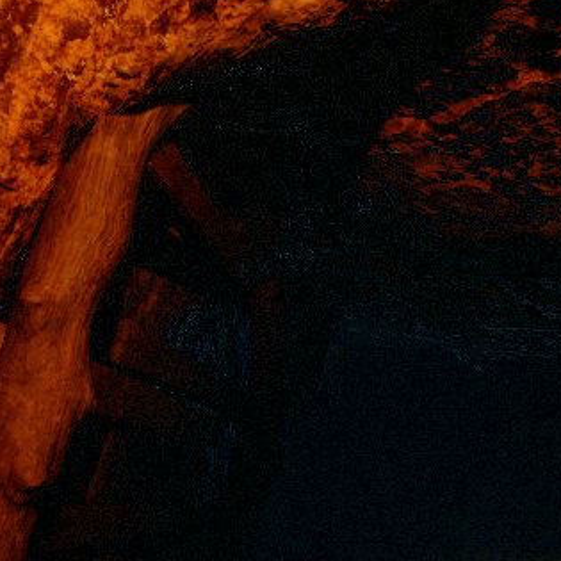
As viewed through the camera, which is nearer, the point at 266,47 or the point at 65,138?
the point at 65,138

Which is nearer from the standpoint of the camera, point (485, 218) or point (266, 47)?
point (266, 47)

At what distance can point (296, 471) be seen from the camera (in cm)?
650

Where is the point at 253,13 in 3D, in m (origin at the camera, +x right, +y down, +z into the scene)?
(-0.11, -0.83, 2.04)

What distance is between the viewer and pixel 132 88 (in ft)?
6.70

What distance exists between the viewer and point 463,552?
18.6ft

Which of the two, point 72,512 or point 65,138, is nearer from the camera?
point 65,138

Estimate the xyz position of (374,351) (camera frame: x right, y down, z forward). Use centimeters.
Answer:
(105, 87, 681)

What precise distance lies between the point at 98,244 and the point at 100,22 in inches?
27.1

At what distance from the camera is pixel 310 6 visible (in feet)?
6.69

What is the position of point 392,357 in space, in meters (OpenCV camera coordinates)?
(1.24, 0.92, 6.75)

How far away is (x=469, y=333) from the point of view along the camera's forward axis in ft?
17.8

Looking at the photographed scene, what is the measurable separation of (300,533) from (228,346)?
240 centimetres

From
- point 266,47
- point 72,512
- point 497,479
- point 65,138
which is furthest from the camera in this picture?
point 497,479

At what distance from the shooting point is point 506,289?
170 inches

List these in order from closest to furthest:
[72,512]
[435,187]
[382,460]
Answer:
1. [72,512]
2. [435,187]
3. [382,460]

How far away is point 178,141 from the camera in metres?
3.30

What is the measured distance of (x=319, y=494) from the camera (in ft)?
21.0

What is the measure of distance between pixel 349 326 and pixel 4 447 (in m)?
5.02

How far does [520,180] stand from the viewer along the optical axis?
2964mm

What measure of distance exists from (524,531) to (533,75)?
4672 millimetres

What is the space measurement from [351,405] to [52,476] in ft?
17.1

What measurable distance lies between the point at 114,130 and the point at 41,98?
0.28 m
